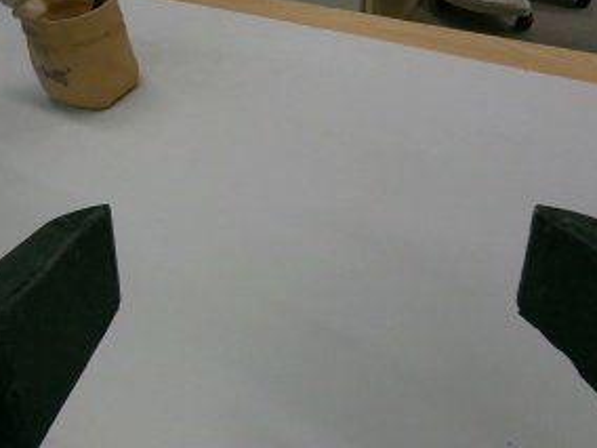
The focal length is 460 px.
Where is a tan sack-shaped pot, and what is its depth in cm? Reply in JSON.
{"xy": [83, 62], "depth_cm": 34.6}
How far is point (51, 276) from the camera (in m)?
0.069
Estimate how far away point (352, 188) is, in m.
0.291
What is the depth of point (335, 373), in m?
0.205
